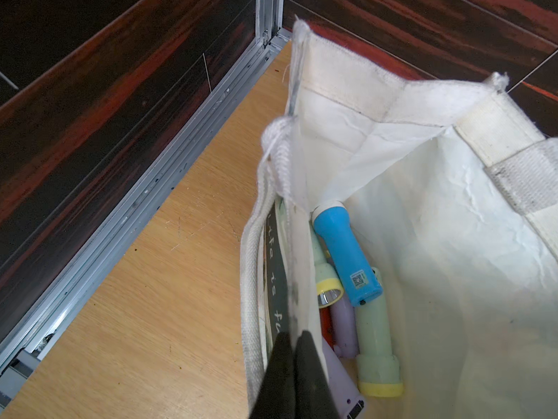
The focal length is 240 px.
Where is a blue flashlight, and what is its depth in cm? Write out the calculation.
Position in the image: (362, 286)
Edges: (333, 259), (359, 246)
Apparent size = √((359 - 333)² + (259 - 246)²) = 29 px
Real size ≈ 3.0 cm
Depth = focal length × real size / apparent size = 240 × 3.0 / 29 = 24.8 cm
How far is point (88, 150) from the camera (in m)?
0.293
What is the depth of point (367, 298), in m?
0.240
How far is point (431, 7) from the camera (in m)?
0.371
